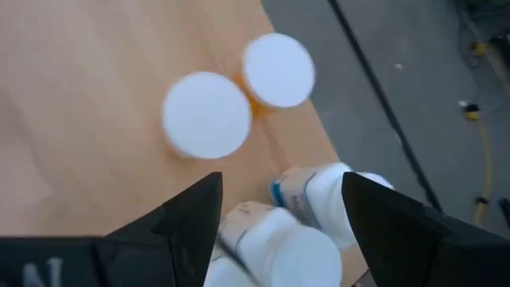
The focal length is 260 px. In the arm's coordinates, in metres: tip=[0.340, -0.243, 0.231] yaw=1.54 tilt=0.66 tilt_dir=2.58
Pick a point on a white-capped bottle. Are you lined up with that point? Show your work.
White-capped bottle: pixel (288, 253)
Spot straight below the gripper: (222, 192)
Gap right in the image: about 0.012 m
Gap up in the image: about -0.029 m
Image right, in the arm's axes = (cos(yaw), sin(yaw)) = (cos(1.54), sin(1.54)) = (0.031, 1.000)
Image up, in the arm's axes = (-sin(yaw), cos(yaw)) = (-1.000, 0.031)
Move = gap right * image right + gap up * image up = 0.012 * (0.031, 1.000) + (-0.029) * (-1.000, 0.031) = (0.029, 0.011) m
New position = tip + move = (0.340, -0.243) + (0.029, 0.011) = (0.369, -0.232) m
Distance to move = sqrt(0.029^2 + 0.011^2) = 0.031 m
Lined up (within 0.02 m)? 0.031 >= 0.02, so no
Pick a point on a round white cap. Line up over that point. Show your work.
Round white cap: pixel (305, 266)
Spot straight below the gripper: (222, 192)
Gap right in the image: about 0.021 m
Gap up in the image: about -0.034 m
Image right, in the arm's axes = (cos(yaw), sin(yaw)) = (cos(1.54), sin(1.54)) = (0.031, 1.000)
Image up, in the arm's axes = (-sin(yaw), cos(yaw)) = (-1.000, 0.031)
Move = gap right * image right + gap up * image up = 0.021 * (0.031, 1.000) + (-0.034) * (-1.000, 0.031) = (0.035, 0.020) m
New position = tip + move = (0.340, -0.243) + (0.035, 0.020) = (0.375, -0.223) m
Distance to move = sqrt(0.035^2 + 0.020^2) = 0.040 m
Lined up before the move (within 0.02 m)? 0.040 >= 0.02, so no
